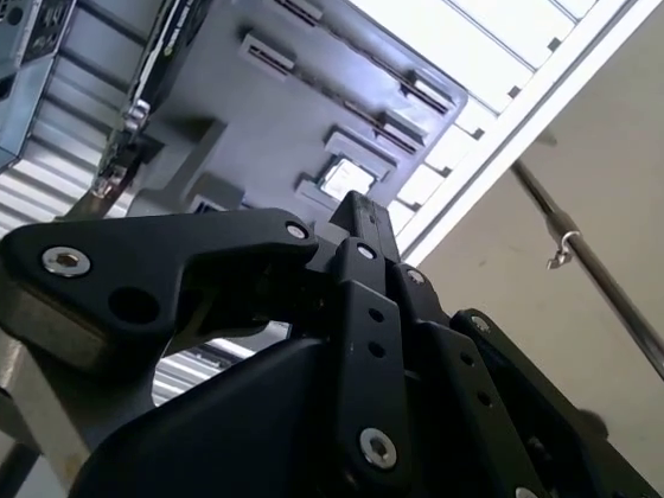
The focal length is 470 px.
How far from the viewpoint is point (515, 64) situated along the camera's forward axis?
32.8 centimetres

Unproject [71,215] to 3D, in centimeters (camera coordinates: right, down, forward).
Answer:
(-15.2, -2.0, 27.5)

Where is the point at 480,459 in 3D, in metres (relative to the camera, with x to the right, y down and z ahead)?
(0.022, 0.031, 0.070)

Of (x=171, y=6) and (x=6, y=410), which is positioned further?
(x=171, y=6)

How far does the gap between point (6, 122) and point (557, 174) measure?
1.23 meters

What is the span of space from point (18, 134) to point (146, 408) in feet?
1.24

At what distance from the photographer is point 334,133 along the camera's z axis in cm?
34.4

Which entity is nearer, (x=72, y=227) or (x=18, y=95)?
(x=72, y=227)

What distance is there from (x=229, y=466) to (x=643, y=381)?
2.06 m

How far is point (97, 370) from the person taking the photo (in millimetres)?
66

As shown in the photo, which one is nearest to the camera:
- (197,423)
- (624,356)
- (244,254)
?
(197,423)

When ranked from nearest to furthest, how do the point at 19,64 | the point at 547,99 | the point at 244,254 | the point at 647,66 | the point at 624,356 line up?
the point at 244,254 → the point at 19,64 → the point at 547,99 → the point at 647,66 → the point at 624,356

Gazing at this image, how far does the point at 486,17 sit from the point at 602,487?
31.1 cm

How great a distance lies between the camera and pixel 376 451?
0.06 meters

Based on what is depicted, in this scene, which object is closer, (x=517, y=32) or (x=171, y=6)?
(x=171, y=6)

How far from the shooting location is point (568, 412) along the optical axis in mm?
96

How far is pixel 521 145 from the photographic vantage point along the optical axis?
36.1 cm

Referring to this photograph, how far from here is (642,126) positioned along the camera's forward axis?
1.15 meters

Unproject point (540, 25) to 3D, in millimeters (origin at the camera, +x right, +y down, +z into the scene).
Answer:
(143, -154, 312)

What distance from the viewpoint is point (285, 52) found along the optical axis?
320mm

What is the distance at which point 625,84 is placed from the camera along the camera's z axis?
109.5 cm

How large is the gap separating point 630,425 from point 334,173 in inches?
80.30
